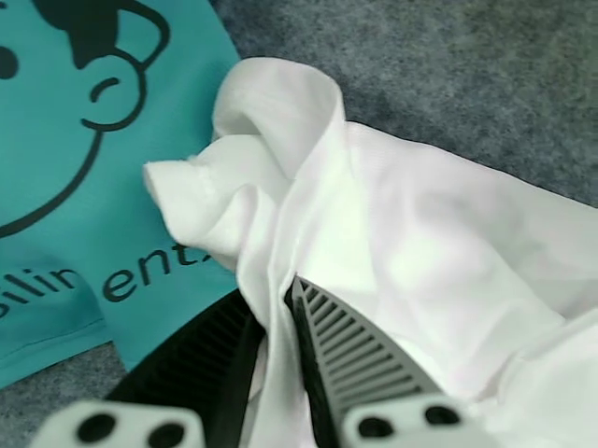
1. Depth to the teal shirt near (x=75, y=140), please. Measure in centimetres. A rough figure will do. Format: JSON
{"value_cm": 13}
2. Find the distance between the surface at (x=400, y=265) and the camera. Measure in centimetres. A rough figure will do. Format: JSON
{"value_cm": 17}
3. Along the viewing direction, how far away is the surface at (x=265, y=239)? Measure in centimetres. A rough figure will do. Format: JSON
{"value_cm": 13}
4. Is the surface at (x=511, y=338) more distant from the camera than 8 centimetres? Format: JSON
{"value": true}
